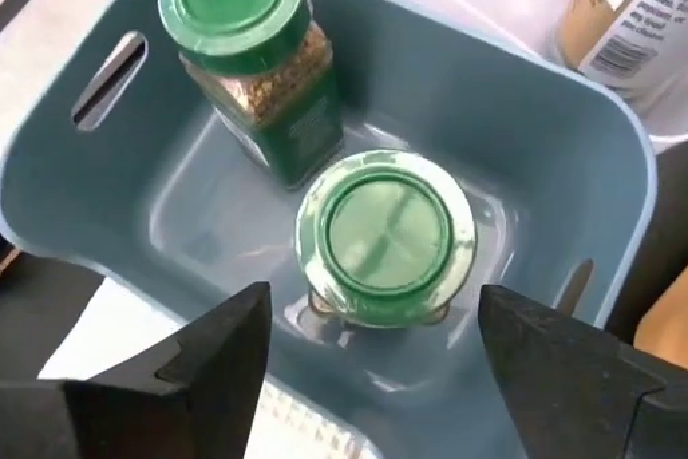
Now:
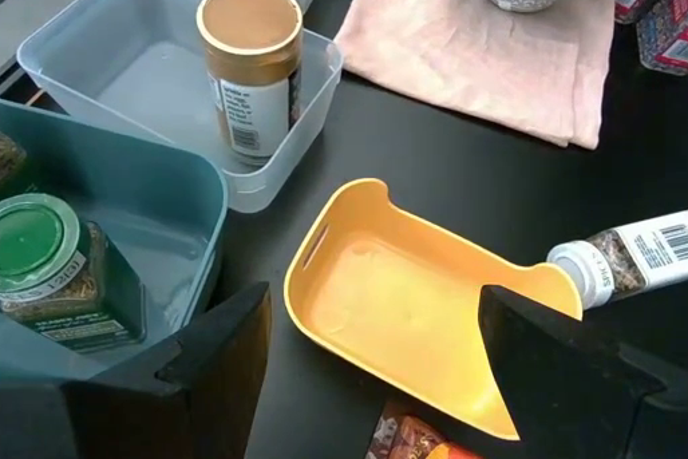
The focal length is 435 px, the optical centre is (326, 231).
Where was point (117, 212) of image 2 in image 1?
[392, 136]
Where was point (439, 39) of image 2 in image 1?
out of view
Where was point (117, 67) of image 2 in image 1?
out of view
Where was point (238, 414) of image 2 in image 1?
on the gripper
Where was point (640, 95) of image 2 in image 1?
out of view
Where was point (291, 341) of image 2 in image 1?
hidden
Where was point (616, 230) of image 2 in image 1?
out of view
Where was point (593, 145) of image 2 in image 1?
out of view
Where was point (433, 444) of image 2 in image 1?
out of view
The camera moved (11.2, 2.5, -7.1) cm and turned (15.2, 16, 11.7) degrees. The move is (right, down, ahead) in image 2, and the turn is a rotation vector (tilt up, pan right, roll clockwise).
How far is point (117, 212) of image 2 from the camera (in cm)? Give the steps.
Same point in image 1: (392, 136)
Lens distortion: small
Without the rotation = (392, 136) rotated by (-15.2, -16, -11.7) degrees = (261, 254)
Parallax in x = 261 - 117 = 144 px
Pixels from centre = 261 - 326 = -65 px
Depth = (focal length * move right - pixels from centre * move ahead) / parallax = (435 * 11.2 - (-65) * (-7.1)) / 144 = (4872 - 461.5) / 144 = 4410.5 / 144 = 30.6 cm
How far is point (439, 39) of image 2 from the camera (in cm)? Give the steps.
Same point in image 1: out of view, so can't triangulate
Depth ~ 39.5 cm
